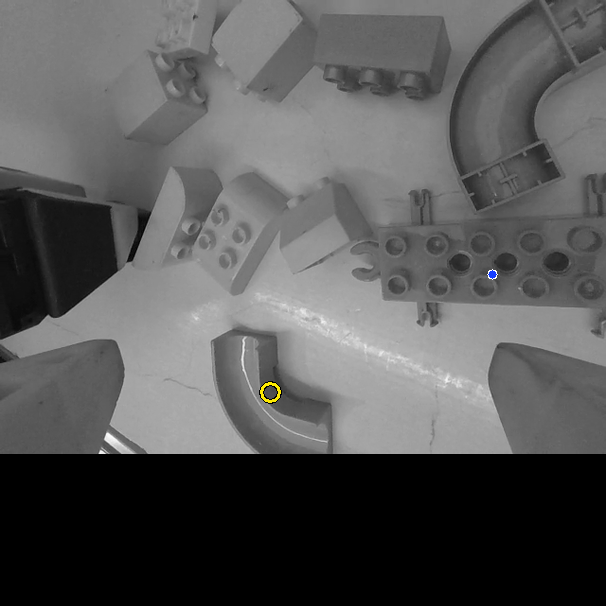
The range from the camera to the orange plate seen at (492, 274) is 138 mm.
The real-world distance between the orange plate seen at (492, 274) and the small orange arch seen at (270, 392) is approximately 125 mm.
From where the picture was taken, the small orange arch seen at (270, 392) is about 195 mm away.
